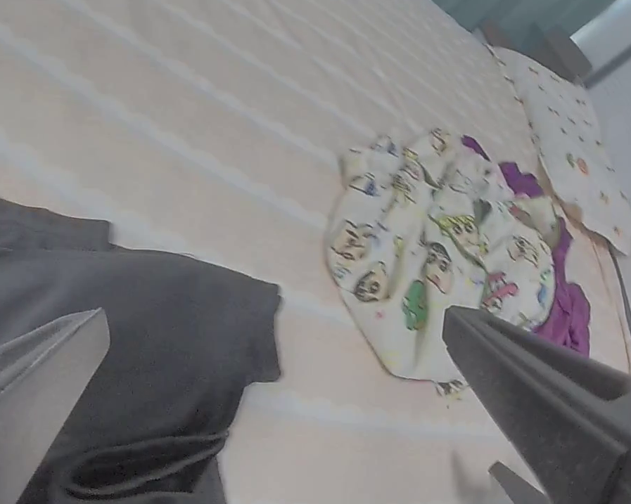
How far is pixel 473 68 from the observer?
0.836 metres

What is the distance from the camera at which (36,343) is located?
6.6 cm

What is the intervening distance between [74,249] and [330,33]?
455 mm

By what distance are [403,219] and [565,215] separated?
72.3cm

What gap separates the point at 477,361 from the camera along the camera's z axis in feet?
0.294

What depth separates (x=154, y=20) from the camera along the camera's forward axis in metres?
0.278

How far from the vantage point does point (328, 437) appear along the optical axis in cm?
27.0

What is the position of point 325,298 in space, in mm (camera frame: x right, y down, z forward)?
(8, 38, 305)

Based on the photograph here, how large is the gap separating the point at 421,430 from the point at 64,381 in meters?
0.322

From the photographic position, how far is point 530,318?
0.337 meters

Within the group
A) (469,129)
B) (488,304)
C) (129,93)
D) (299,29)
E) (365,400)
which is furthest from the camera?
(469,129)

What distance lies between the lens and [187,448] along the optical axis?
0.193 metres

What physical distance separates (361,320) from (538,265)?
196 mm

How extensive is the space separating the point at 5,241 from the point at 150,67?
0.191 metres

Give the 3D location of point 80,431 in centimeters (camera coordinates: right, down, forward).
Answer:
(-10.9, 9.6, 15.7)

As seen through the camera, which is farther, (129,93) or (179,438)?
(129,93)

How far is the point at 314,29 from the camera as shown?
1.453 feet

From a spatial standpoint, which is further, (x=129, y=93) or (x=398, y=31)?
(x=398, y=31)

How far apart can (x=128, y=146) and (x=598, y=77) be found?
158.8 centimetres

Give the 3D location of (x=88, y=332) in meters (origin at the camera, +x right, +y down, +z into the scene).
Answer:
(-0.055, 0.023, 0.084)

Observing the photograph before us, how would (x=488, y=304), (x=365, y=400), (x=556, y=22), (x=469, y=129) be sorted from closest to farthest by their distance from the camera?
(x=365, y=400) → (x=488, y=304) → (x=469, y=129) → (x=556, y=22)

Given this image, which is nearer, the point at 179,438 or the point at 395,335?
the point at 179,438

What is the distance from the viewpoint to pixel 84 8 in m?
0.231
